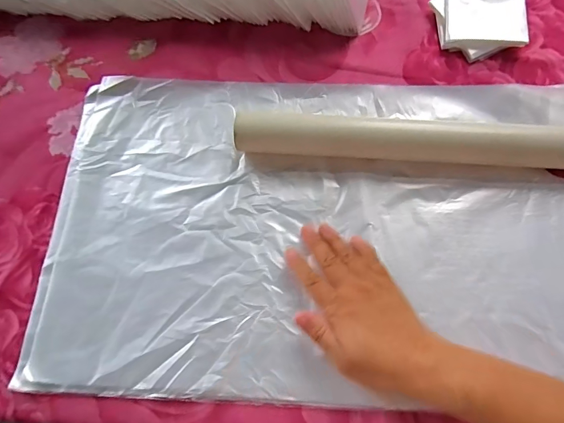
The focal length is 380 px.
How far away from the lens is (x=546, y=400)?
23.9 centimetres

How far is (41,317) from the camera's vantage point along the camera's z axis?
14.59 inches

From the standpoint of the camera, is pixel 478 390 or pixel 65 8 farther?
pixel 65 8

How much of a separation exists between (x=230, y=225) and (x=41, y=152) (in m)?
0.22

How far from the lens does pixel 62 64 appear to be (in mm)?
453

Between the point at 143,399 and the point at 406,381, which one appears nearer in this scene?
the point at 406,381

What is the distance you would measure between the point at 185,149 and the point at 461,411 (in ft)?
1.10

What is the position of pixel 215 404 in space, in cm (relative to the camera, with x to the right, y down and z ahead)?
(-5.5, 16.4, 33.6)

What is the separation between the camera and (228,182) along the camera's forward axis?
0.39m

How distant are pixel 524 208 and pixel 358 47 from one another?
0.24 m

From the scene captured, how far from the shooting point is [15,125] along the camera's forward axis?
43.4 cm

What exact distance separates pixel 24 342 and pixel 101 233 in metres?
0.11

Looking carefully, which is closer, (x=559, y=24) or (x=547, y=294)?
(x=547, y=294)

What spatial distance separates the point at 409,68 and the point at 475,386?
311 mm

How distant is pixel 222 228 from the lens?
14.82 inches

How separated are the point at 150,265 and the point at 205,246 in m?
0.05

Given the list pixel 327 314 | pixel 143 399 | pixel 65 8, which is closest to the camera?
pixel 327 314

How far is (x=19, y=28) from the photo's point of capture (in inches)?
18.48

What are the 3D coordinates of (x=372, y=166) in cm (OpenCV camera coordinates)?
(9.1, -4.4, 37.6)

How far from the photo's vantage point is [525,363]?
0.998 ft

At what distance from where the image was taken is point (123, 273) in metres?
0.37

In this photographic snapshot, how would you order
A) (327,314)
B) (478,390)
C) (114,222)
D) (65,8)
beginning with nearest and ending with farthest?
(478,390)
(327,314)
(114,222)
(65,8)

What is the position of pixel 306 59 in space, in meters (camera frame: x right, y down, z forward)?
(0.029, -0.170, 0.425)
